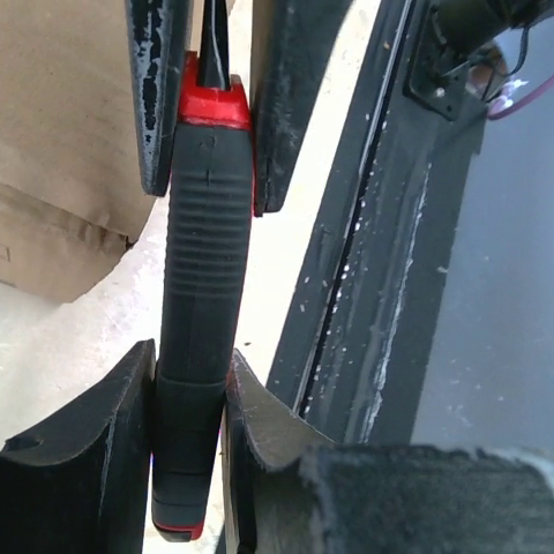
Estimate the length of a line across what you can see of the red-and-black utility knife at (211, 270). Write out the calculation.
True size ≈ 1.7 cm
Opposite edges: (165, 268), (244, 273)
Size in pixels = √((244 - 165)² + (273 - 268)²) = 79 px
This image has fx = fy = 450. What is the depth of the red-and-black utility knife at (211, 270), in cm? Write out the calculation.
Distance = focal length × true size / size in pixels = 450 × 1.7 / 79 = 9.7 cm
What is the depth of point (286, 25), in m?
0.065
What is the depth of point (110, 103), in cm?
14.0
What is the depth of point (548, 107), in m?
0.545
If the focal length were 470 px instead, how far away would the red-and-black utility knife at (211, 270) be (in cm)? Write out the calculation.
Distance = focal length × true size / size in pixels = 470 × 1.7 / 79 = 10.1 cm
